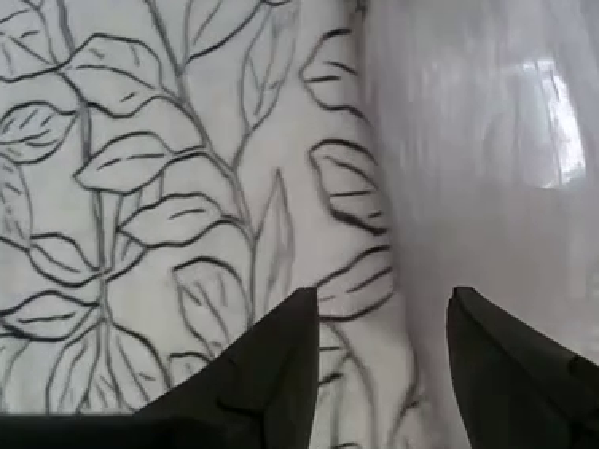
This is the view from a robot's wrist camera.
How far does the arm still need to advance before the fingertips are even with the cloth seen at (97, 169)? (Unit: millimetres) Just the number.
93
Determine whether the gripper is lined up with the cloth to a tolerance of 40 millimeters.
No.
